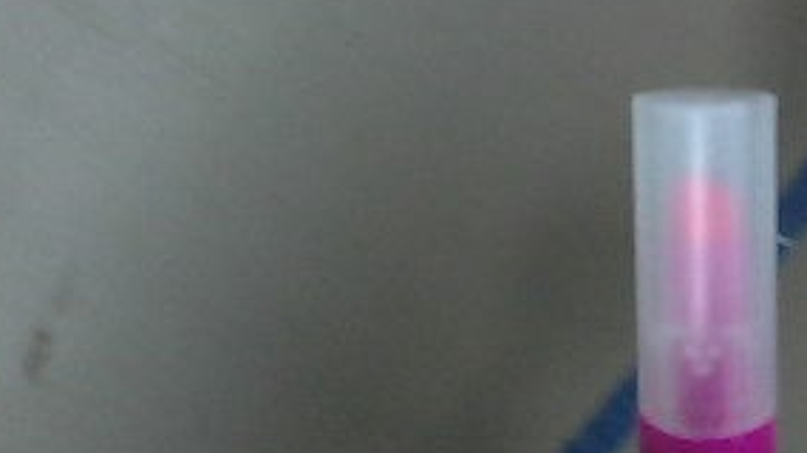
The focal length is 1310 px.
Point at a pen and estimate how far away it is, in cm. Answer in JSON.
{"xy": [703, 142], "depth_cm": 13.7}
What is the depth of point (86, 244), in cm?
24.7
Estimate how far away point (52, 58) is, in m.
0.238
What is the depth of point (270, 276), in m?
0.251
